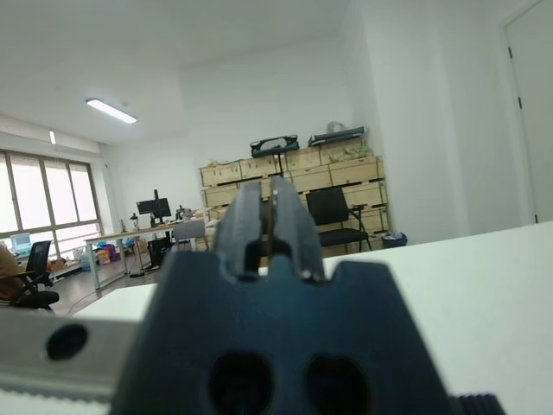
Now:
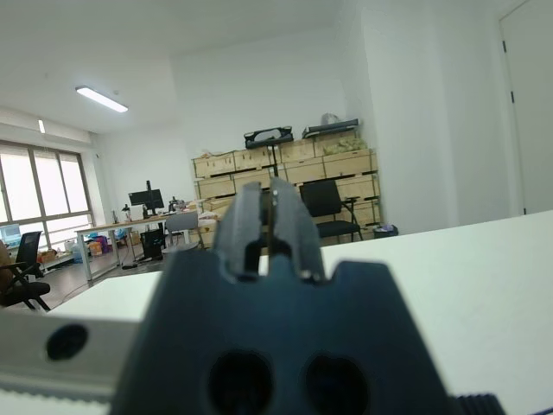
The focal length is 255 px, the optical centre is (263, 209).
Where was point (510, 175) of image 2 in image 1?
[520, 181]
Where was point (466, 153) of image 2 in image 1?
[474, 159]
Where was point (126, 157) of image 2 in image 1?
[134, 167]
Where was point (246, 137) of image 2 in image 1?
[252, 146]
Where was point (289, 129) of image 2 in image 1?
[294, 137]
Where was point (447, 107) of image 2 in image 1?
[453, 114]
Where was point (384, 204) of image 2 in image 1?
[392, 211]
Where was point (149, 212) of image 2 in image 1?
[157, 220]
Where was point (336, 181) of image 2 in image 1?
[343, 189]
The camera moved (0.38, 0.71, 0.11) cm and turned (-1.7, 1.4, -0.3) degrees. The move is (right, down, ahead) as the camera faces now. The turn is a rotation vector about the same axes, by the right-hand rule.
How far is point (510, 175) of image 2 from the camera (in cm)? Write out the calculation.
In image 1: (520, 181)
Lens distortion: too large to triangulate
Estimated depth ~ 275.0 cm
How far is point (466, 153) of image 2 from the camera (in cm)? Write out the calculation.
In image 1: (474, 159)
Lens distortion: small
Without the rotation = (474, 159) rotated by (1.7, -1.4, 0.3) degrees = (465, 153)
Disparity in x = 465 - 466 = -1 px, too small to triangulate
Estimated depth ~ 280.3 cm
